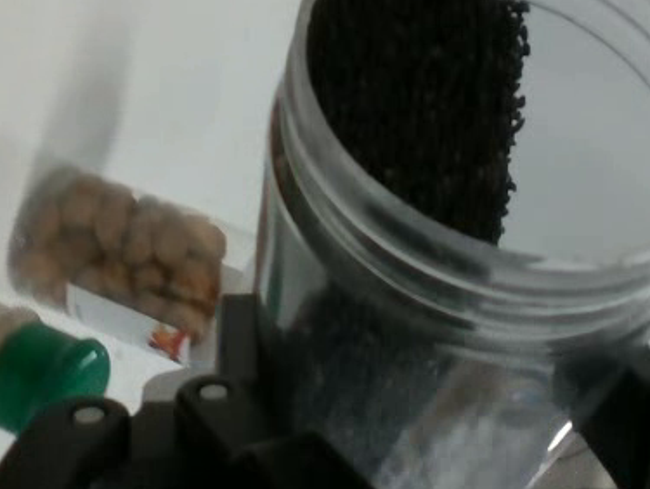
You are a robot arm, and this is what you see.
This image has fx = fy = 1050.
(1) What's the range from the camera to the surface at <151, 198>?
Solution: It's 453 millimetres away.
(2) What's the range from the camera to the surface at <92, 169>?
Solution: It's 482 millimetres away.
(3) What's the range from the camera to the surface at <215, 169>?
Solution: It's 626 millimetres away.
